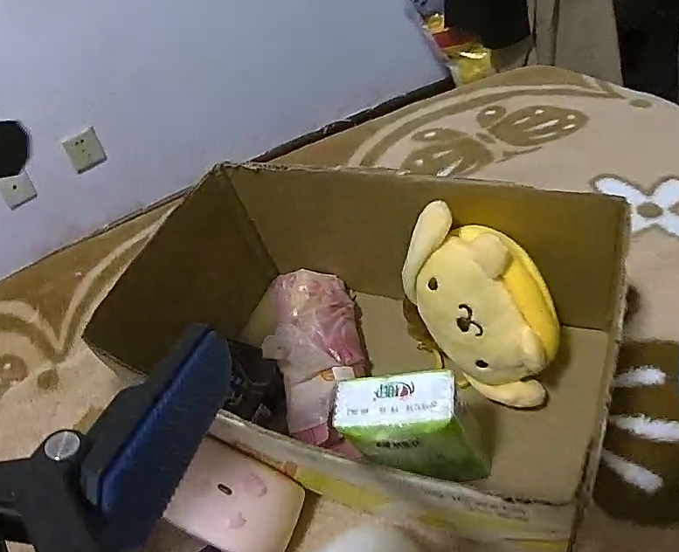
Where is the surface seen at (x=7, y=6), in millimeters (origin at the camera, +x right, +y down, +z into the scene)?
(-765, -519, 912)

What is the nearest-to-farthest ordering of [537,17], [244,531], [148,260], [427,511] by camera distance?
[427,511]
[244,531]
[148,260]
[537,17]

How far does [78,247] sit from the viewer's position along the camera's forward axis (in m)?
0.54

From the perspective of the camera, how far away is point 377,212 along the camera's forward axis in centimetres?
29.9

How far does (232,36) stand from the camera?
1136 mm

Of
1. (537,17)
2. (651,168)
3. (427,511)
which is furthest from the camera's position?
(537,17)

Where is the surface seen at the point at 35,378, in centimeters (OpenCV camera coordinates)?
(-25.9, 9.6, 40.0)

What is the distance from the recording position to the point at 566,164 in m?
0.42

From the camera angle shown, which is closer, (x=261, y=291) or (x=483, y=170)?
(x=261, y=291)

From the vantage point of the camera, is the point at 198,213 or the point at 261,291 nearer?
the point at 198,213

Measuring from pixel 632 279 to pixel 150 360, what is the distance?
1.005 ft

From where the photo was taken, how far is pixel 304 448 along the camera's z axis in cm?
19.1

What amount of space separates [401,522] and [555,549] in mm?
81

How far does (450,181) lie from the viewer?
259 millimetres

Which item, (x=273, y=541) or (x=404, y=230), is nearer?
(x=273, y=541)

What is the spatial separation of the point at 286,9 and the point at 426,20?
33.1 centimetres

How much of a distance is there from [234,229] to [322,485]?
178 mm

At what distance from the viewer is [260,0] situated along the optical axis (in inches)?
43.54

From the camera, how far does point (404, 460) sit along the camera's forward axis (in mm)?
240

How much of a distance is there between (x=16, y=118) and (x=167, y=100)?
38.3cm

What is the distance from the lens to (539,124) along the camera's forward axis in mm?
498

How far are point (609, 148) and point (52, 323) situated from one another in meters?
0.54

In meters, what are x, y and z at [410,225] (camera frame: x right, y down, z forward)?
(0.039, -0.028, 0.296)
